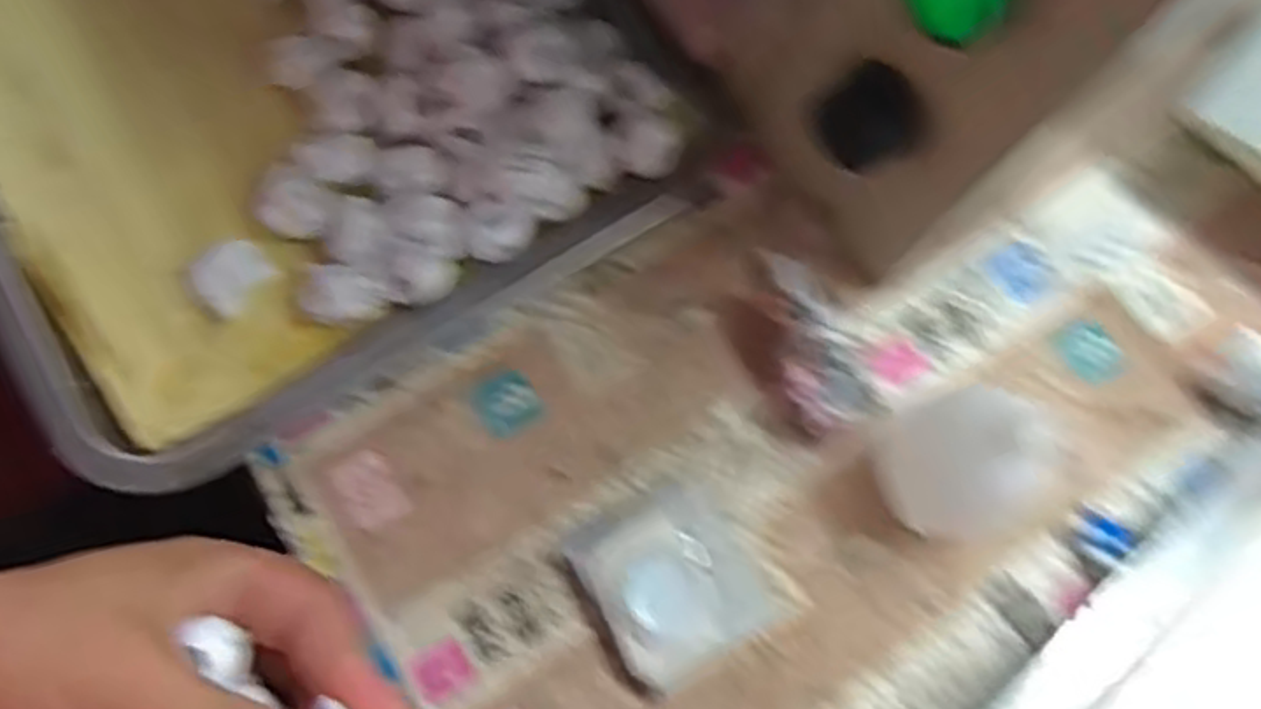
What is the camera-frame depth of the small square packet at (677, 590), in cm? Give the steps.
Edge pixels: (622, 508), (722, 656)
Physical size parallel to the image plane ≈ 5.8 cm
Apparent size = √((722 − 622)² + (656 − 508)²) = 179 px
Focal length ≈ 1020 px
Distance = focal length × physical size ÷ apparent size = 1020 × 5.8 ÷ 179 = 33.1 cm
